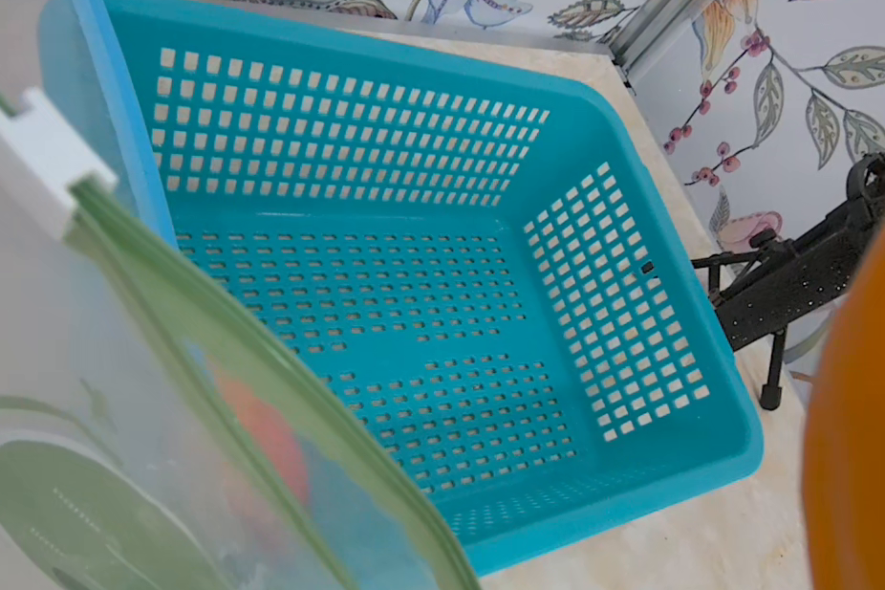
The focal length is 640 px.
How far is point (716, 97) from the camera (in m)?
0.709
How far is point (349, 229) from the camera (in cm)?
41.7
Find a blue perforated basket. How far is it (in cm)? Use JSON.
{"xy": [413, 199], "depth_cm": 43.4}
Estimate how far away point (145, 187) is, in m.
0.232
